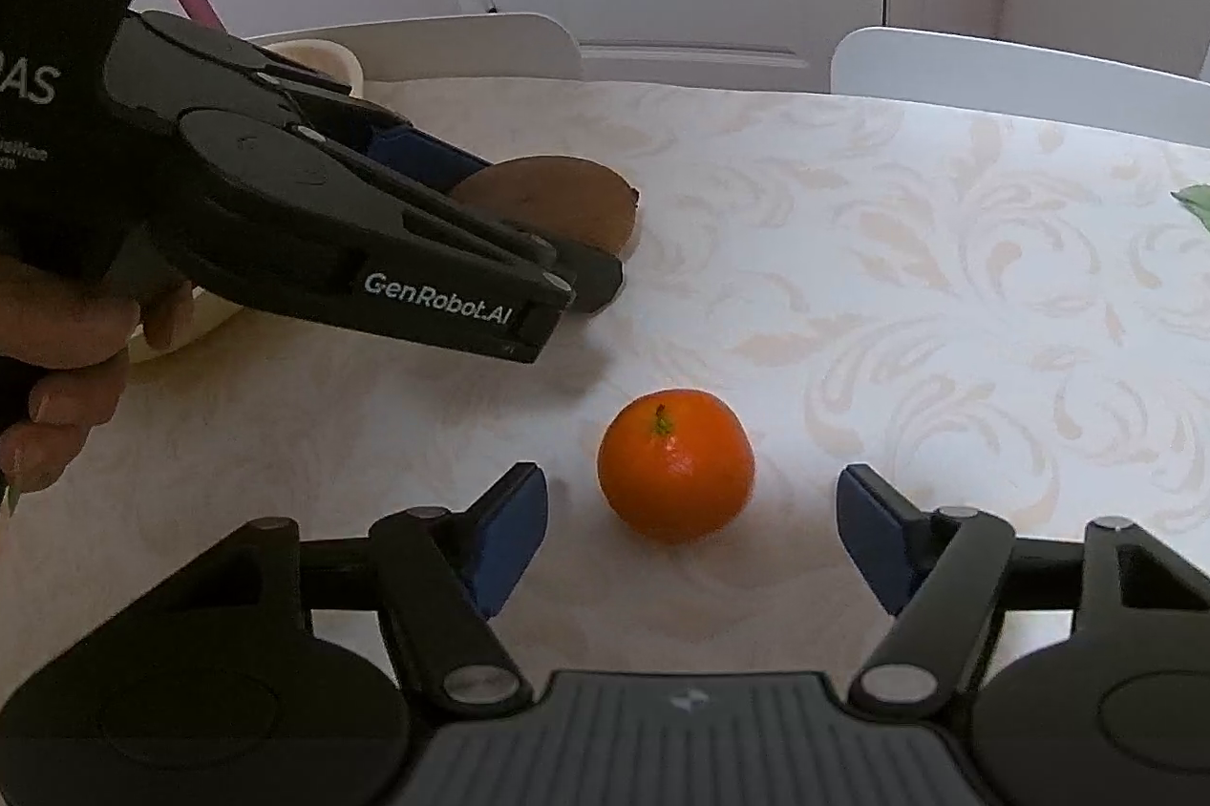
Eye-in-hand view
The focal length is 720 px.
1. If a horizontal line sweeps up the photo from its bottom edge, which would it touch first, the mandarin at (675, 468) or the kiwi?
[A] the mandarin
[B] the kiwi
[A]
2. Starting a slow downward pan at the top of the picture, which would a viewer see before the other: the mandarin at (675, 468) or the kiwi?
[A] the kiwi
[B] the mandarin
[A]
